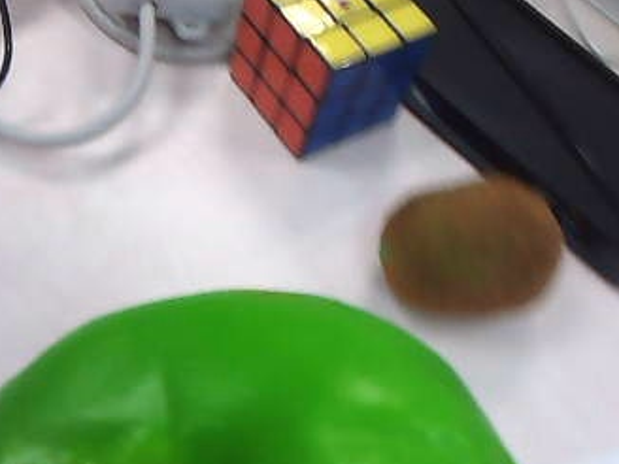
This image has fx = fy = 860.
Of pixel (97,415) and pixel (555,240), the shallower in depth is pixel (97,415).
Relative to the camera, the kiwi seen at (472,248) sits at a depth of 0.30 metres.
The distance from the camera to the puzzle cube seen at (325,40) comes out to 0.33 metres.
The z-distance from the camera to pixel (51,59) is 0.37 metres.
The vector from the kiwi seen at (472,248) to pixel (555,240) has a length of 0.03 metres.
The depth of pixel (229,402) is 0.09 metres.
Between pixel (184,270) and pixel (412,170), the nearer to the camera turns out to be pixel (184,270).
